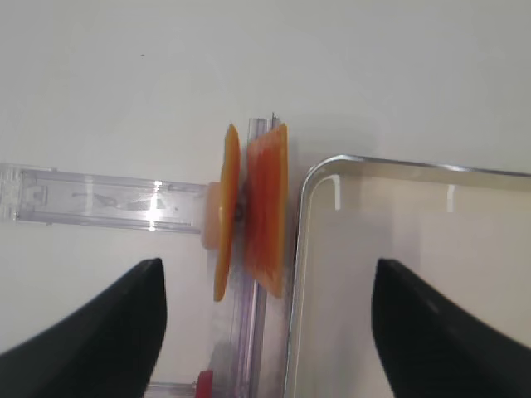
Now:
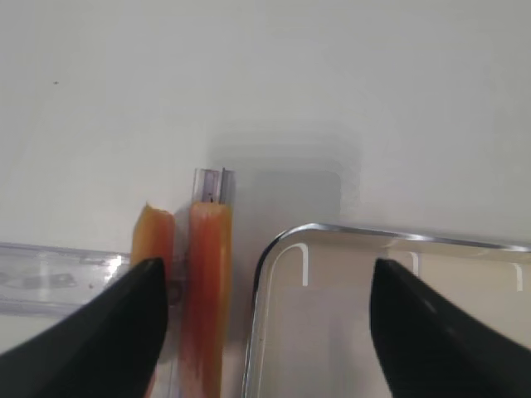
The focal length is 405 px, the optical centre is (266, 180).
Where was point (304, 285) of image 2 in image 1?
[338, 207]
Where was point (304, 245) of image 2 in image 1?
[337, 176]
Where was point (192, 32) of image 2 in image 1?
[243, 11]
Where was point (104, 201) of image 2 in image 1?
[183, 145]
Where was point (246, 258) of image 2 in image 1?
[291, 186]
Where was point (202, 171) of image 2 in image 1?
[254, 120]
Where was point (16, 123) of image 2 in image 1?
[115, 88]
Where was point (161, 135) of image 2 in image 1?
[222, 93]
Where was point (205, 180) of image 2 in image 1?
[257, 127]
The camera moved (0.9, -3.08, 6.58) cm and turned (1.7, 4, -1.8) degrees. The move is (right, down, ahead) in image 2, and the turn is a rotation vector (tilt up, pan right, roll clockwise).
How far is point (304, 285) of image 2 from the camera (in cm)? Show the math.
Match in image 1: (338, 207)
Lens distortion: small
Corrected for the turn = (338, 207) rotated by (-1.7, -4, 1.8) degrees = (308, 221)
Shift in y = 221 − 285 = -64 px
Pixels from centre = 221 − 180 = 41 px
Depth = (focal length × move down − pixels from centre × move ahead) / shift = (405 × (-3.08) − 41 × 6.58) / (-64) = (-1247.4 − 269.78) / (-64) = -1517.18 / (-64) = 23.7 cm
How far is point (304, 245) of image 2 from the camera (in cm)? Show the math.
Match in image 1: (337, 176)
Lens distortion: small
Corrected for the turn = (337, 176) rotated by (-1.7, -4, 1.8) degrees = (308, 190)
Shift in y = 190 − 245 = -55 px
Pixels from centre = 190 − 180 = 10 px
Depth = (focal length × move down − pixels from centre × move ahead) / shift = (405 × (-3.08) − 10 × 6.58) / (-55) = (-1247.4 − 65.8) / (-55) = -1313.2 / (-55) = 23.9 cm
